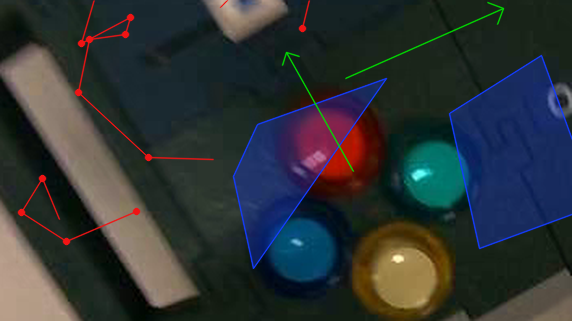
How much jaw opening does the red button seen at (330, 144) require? 32 mm.
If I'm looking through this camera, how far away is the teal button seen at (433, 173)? 215 mm.
